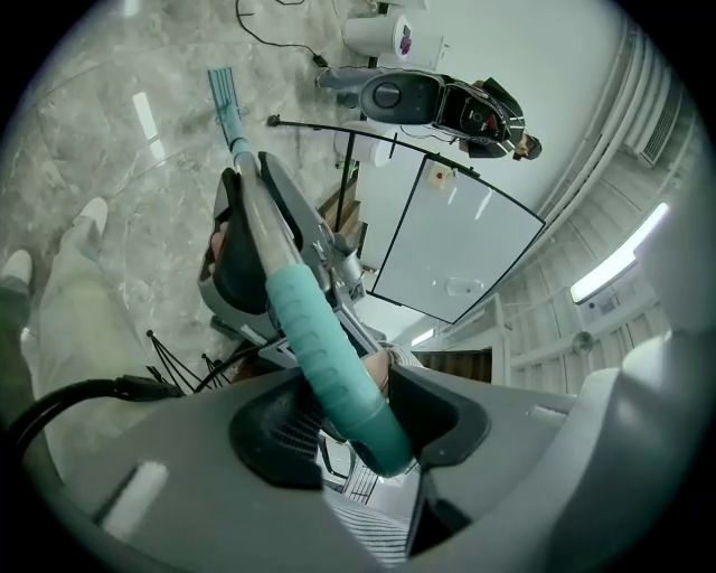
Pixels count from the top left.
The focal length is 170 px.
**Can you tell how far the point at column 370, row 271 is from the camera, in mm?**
3474 mm.

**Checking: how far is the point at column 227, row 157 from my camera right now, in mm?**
528 mm.

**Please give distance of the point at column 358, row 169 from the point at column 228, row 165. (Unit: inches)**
75.0 in.

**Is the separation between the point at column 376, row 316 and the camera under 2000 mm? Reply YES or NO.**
NO.

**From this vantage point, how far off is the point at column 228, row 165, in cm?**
55.6 cm.

